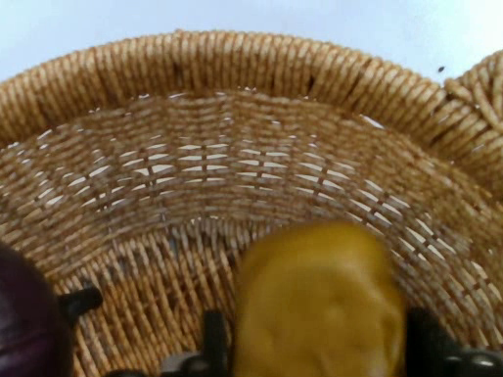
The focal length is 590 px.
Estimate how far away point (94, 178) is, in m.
0.223
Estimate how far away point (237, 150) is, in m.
0.215
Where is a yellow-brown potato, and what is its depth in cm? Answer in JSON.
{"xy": [322, 318], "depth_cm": 16.9}
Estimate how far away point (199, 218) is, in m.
0.236
